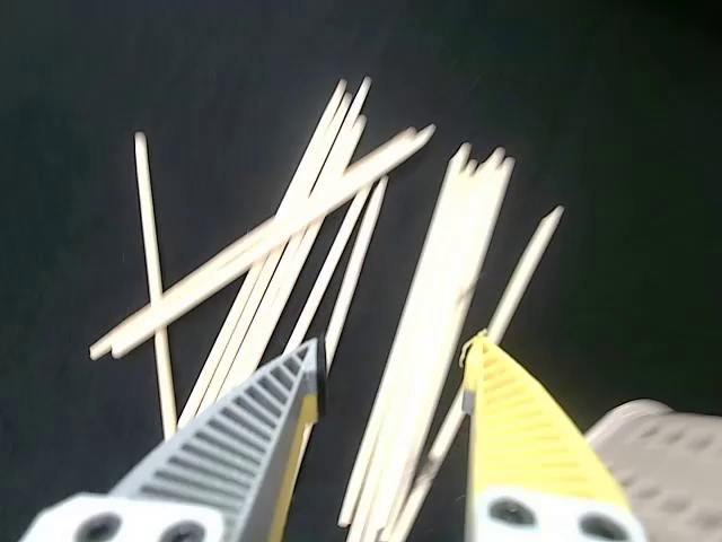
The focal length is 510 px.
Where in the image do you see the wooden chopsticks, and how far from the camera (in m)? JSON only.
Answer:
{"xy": [334, 254], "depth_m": 0.253}

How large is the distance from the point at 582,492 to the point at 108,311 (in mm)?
232

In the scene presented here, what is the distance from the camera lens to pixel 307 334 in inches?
9.72

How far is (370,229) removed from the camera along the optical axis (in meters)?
0.255

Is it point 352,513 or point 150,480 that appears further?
point 352,513

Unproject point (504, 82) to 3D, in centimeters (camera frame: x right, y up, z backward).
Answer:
(8.1, 9.4, -26.8)

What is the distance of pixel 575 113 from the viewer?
0.865 ft

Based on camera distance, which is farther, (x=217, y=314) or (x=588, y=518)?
(x=217, y=314)

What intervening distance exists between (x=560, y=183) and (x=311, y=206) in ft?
0.409

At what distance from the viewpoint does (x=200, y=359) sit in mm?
247

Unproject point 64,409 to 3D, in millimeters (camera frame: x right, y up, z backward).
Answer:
(-135, -69, -245)

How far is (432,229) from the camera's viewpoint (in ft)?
0.836

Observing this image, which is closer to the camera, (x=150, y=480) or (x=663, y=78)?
(x=150, y=480)

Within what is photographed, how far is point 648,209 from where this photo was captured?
0.835 feet

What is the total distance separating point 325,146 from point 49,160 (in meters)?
0.143

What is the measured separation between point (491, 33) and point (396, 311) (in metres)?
0.156

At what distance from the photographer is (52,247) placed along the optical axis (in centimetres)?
25.9

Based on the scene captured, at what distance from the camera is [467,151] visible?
26.1 centimetres
